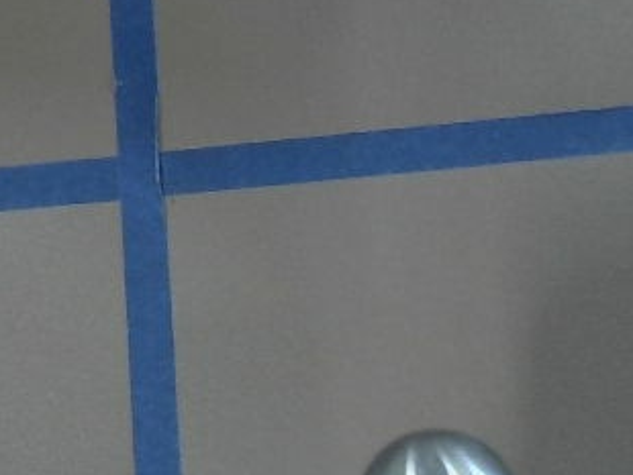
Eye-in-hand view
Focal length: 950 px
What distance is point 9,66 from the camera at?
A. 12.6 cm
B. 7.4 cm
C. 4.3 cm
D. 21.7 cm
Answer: D
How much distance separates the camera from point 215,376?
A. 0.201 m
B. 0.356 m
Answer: A
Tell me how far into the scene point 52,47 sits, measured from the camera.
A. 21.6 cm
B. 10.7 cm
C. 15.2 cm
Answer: A
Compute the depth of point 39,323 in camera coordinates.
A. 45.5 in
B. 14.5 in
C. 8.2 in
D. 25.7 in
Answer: C
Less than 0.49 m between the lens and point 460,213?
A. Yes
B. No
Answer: A
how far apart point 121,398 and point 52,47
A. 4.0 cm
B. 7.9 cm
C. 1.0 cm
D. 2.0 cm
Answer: B
